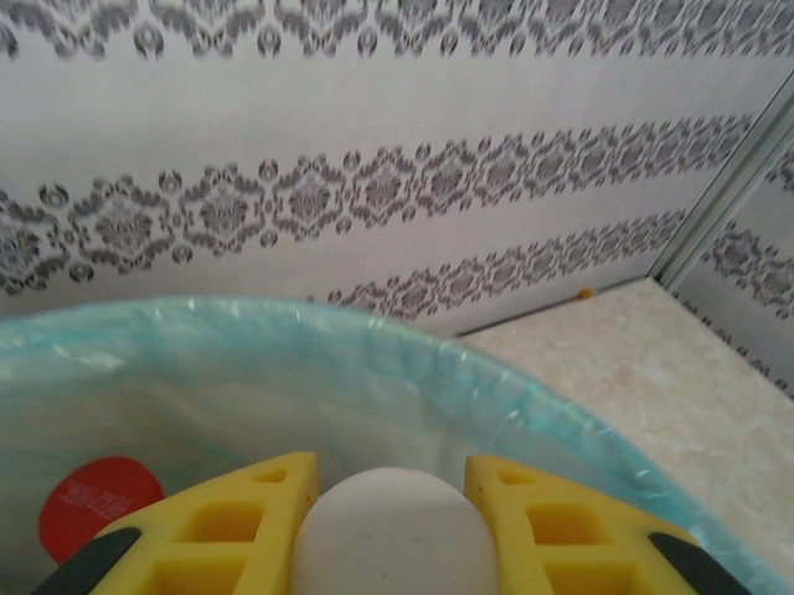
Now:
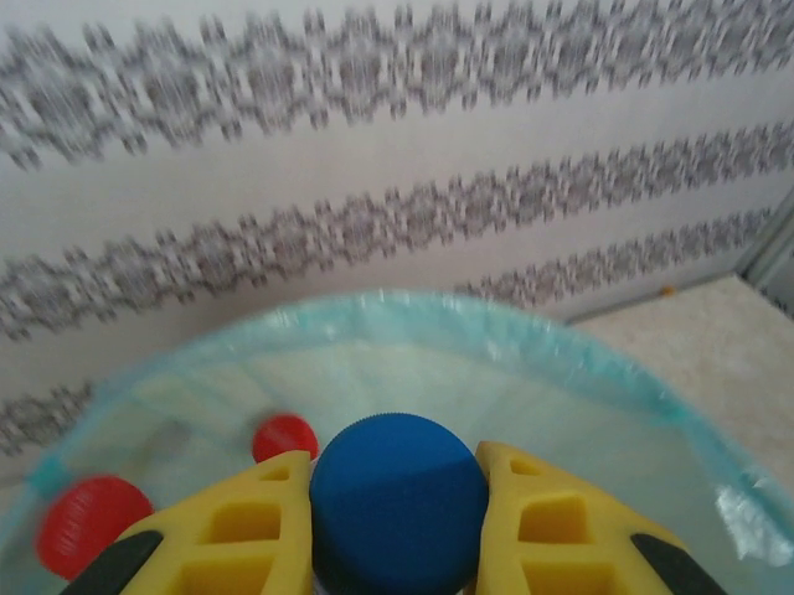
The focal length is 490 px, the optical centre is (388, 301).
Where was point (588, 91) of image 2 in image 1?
[513, 52]
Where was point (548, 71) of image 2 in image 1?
[467, 18]
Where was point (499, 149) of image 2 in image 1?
[406, 116]
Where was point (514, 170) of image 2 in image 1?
[425, 147]
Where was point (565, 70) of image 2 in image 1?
[486, 20]
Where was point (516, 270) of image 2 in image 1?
[428, 268]
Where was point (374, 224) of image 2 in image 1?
[245, 205]
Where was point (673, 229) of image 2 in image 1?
[594, 228]
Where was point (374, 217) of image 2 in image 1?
[244, 196]
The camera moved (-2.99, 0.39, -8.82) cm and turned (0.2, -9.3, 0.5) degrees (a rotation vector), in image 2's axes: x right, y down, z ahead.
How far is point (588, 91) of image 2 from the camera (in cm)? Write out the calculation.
In image 1: (513, 52)
Lens distortion: small
Without the rotation = (513, 52) rotated by (-0.2, 9.3, -0.5) degrees = (600, 39)
Parallax in y = 39 − 91 = -52 px
Pixels from centre = 39 − 301 = -262 px
Depth = (focal length × move down − pixels from centre × move ahead) / parallax = (490 × 0.39 − (-262) × (-8.82)) / (-52) = (191.1 − 2310.84) / (-52) = -2119.74 / (-52) = 40.8 cm
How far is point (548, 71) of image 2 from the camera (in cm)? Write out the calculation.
In image 1: (467, 18)
Lens distortion: small
Without the rotation = (467, 18) rotated by (-0.2, 9.3, -0.5) degrees = (549, 8)
Parallax in y = 8 − 71 = -63 px
Pixels from centre = 8 − 301 = -293 px
Depth = (focal length × move down − pixels from centre × move ahead) / parallax = (490 × 0.39 − (-293) × (-8.82)) / (-63) = (191.1 − 2584.26) / (-63) = -2393.16 / (-63) = 38.0 cm
